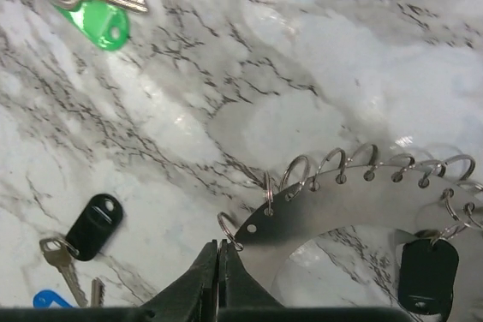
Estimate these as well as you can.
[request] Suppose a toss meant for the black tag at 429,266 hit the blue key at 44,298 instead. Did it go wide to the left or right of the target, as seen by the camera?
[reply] Left.
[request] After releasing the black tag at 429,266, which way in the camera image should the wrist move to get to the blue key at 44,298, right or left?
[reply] Left.
